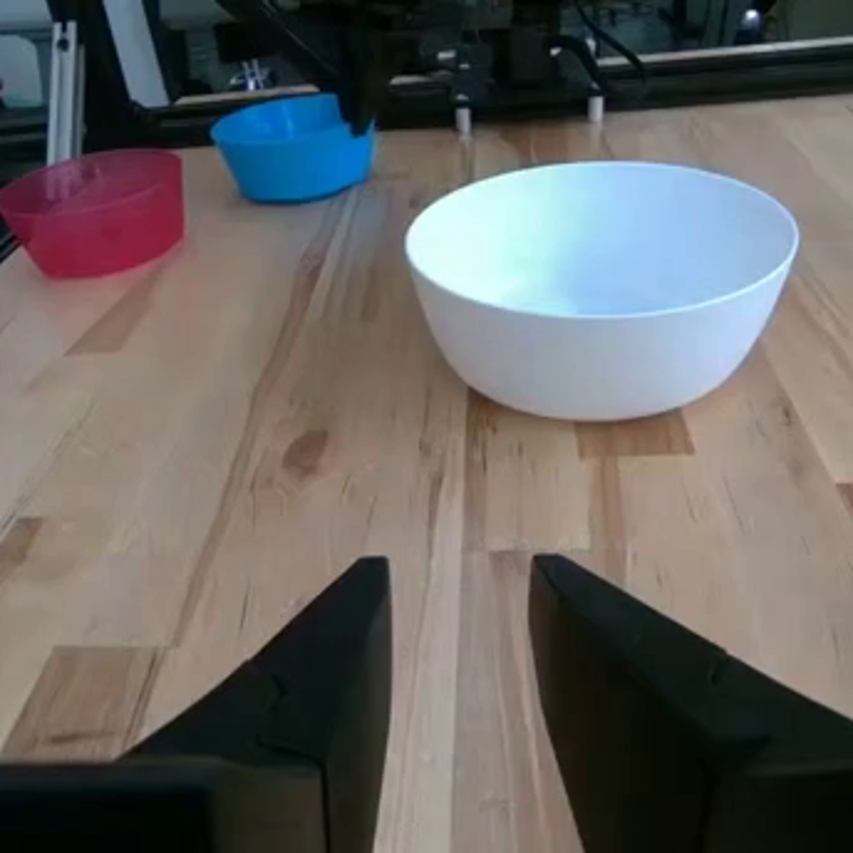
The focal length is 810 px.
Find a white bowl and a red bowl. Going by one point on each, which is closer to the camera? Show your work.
White bowl: at (603, 269), depth ≈ 40.0 cm
Red bowl: at (95, 209), depth ≈ 48.0 cm
Compare the depths: 40.0 < 48.0
Closer: white bowl
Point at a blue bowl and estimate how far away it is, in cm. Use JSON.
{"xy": [293, 152], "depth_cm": 53.6}
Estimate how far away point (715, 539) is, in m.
0.272
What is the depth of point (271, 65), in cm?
73.2
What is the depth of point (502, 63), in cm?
66.8
